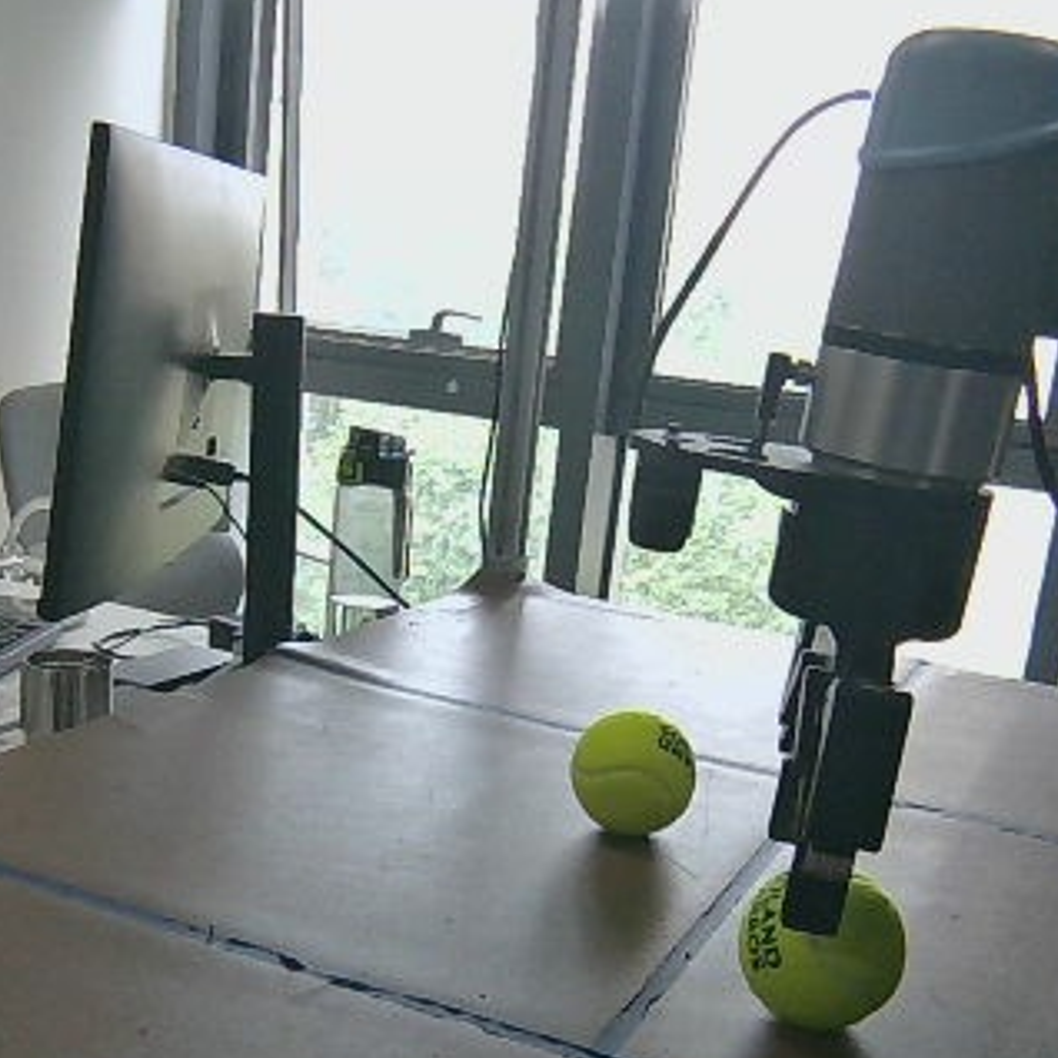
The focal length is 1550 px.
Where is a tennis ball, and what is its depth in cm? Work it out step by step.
Location: (630, 766)
Endpoints: (570, 771), (693, 771)
Size in the image = 693 - 570 = 123 px
Actual size ≈ 6.4 cm
Depth = focal length · actual size / size in the image = 1550 · 6.4 / 123 = 80.7 cm
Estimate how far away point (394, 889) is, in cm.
73.4
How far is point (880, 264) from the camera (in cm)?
52.7
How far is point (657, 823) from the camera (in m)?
0.813
